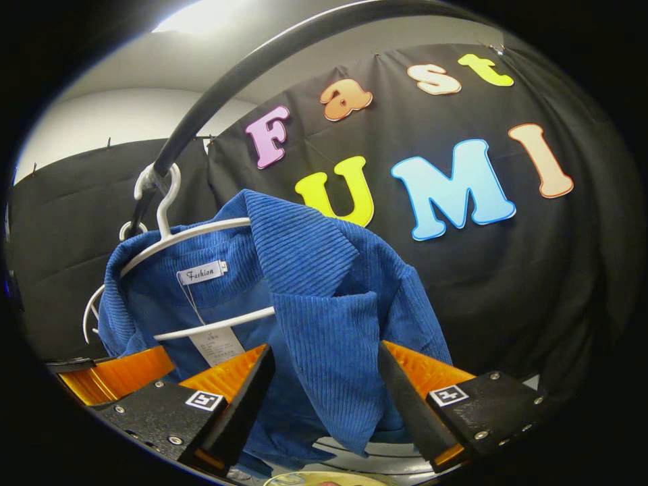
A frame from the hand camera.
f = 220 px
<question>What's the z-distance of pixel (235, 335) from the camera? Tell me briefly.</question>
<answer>The distance from the camera to pixel (235, 335) is 187 millimeters.</answer>
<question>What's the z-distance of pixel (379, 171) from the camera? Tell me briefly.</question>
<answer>The distance from the camera to pixel (379, 171) is 775 millimeters.</answer>
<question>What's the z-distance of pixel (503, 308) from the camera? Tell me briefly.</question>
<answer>The distance from the camera to pixel (503, 308) is 549 millimeters.</answer>
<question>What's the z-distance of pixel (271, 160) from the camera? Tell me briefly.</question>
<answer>The distance from the camera to pixel (271, 160) is 998 millimeters.</answer>
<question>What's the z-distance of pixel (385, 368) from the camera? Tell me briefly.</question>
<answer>The distance from the camera to pixel (385, 368) is 124 millimeters.</answer>
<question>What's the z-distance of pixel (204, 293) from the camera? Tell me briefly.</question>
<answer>The distance from the camera to pixel (204, 293) is 184 millimeters.</answer>
